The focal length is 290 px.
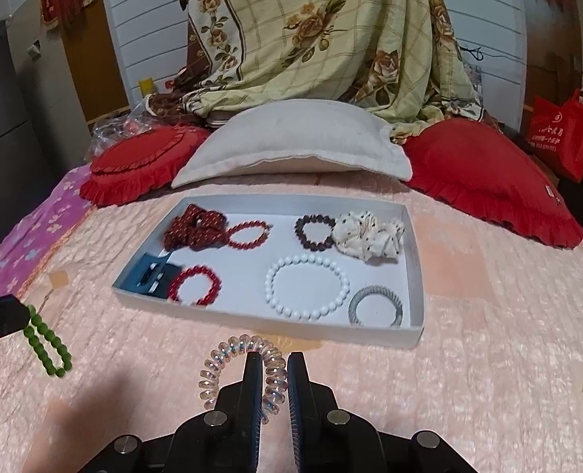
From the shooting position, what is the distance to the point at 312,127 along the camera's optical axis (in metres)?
0.47

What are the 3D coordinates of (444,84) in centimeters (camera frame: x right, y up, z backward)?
(52.8, 54.6, -80.6)

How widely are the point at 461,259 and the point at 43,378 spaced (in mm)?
540

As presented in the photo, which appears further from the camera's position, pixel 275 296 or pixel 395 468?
pixel 275 296

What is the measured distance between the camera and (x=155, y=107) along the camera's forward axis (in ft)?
3.01

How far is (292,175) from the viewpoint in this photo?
0.54 metres

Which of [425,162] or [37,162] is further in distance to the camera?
[37,162]

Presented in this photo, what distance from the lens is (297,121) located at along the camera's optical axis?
0.48m

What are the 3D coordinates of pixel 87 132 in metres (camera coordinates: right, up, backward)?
(-1.112, 0.653, -1.272)

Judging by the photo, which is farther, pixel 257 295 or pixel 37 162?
pixel 37 162

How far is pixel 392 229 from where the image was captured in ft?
1.02

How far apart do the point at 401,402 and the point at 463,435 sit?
2.58 inches

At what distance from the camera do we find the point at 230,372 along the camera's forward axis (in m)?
0.21

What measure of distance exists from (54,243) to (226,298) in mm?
460

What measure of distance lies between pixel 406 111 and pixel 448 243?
71.6cm

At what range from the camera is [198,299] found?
29.9cm

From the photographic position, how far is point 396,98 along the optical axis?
0.89 m

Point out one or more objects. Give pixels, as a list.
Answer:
- clear spiral hair tie [217,363]
